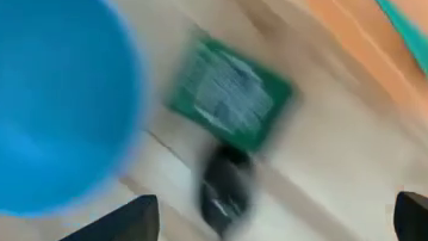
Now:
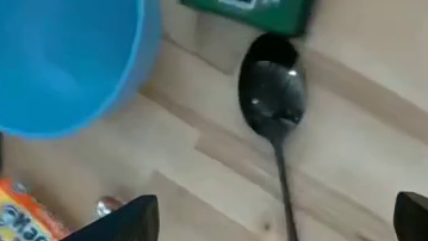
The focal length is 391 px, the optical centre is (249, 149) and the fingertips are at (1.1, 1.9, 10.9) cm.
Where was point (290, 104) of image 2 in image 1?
[237, 201]
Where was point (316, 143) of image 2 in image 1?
[252, 234]
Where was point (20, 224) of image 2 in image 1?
out of view
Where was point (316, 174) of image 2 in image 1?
out of view
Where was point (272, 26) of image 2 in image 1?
[240, 146]
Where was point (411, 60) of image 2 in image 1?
[336, 181]
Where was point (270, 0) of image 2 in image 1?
[243, 126]
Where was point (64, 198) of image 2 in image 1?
out of view
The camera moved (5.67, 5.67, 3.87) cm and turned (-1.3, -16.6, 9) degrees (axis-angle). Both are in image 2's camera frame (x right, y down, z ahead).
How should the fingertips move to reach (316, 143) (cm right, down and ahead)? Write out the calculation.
Same point in image 1: (252, 234)
Lens distortion: small
With the camera's turn undone = (252, 234) rotated by (1.3, 16.6, -9) degrees = (382, 218)
Shift in y = 218 − 143 = 75 px
Pixels from centre = 218 − 149 = 69 px
Depth = (focal length × move down − pixels from centre × move ahead) ÷ shift = (391 × 5.67 − 69 × 3.87) ÷ 75 = (2216.97 − 267.03) ÷ 75 = 1949.94 ÷ 75 = 26.0 cm
Right of the camera = (x − centre x) × depth ÷ focal length = (316 − 249) × 26.0 ÷ 391 = 4.5 cm
Down from the camera = (y − centre y) × depth ÷ focal length = (143 − 149) × 26.0 ÷ 391 = -0.4 cm
From the fingertips = (right, down, depth) − fingertips = (4.5, -0.4, 26.0) − (1.1, 1.9, 10.9) = (3.4, -2.3, 15.1) cm
If I closed now, would that point be between the fingertips? no
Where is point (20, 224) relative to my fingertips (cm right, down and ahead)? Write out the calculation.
Same point in image 1: out of view, so can't triangulate
Depth by eye ≈ 29.2 cm
Right of the camera ≈ -17.3 cm
Down from the camera ≈ 5.7 cm
From the fingertips = (right, down, depth) − fingertips = (-17.3, 5.7, 29.2) − (1.1, 1.9, 10.9) = (-18.4, 3.8, 18.3) cm
If I closed now, would that point be between the fingertips? no
